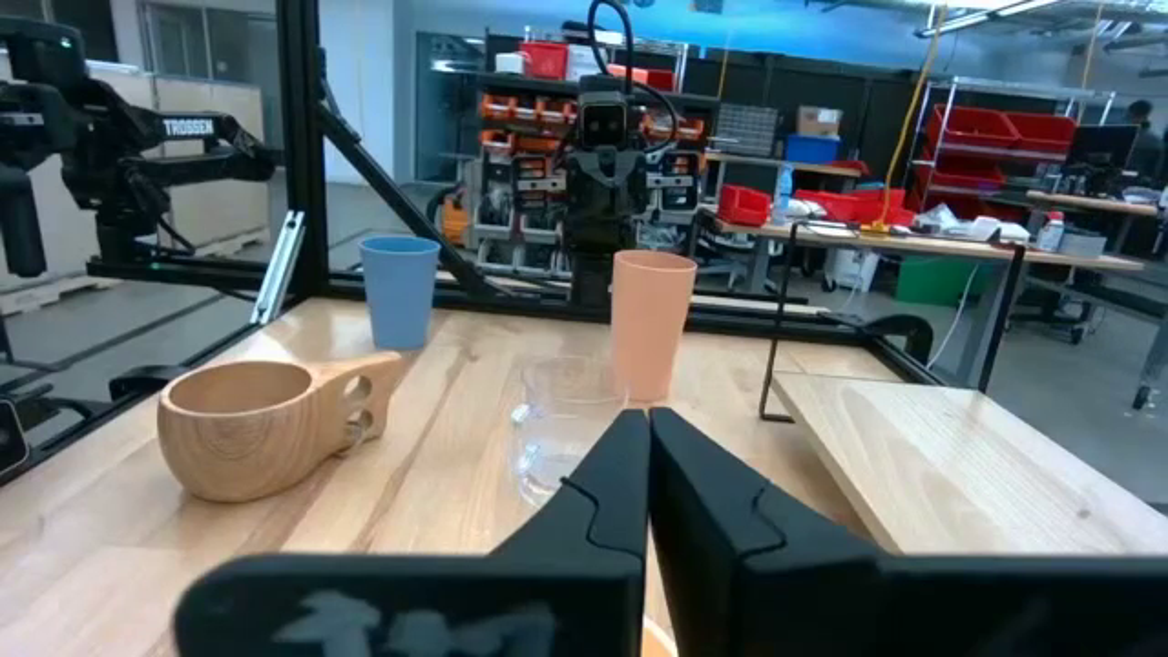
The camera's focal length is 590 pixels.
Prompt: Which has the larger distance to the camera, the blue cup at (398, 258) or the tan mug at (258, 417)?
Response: the blue cup

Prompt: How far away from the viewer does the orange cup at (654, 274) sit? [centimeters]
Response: roughly 50 centimeters

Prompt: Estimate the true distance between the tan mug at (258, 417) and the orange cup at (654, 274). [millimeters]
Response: roughly 313 millimeters

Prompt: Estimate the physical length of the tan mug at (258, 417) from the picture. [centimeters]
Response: roughly 14 centimeters

